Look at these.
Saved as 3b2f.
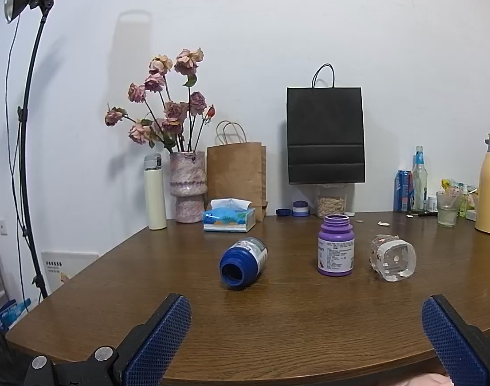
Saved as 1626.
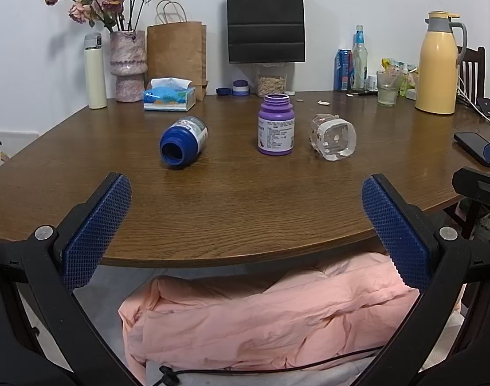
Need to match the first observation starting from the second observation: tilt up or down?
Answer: Up
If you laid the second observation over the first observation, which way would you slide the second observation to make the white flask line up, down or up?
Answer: Down
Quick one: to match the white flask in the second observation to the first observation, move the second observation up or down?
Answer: Down
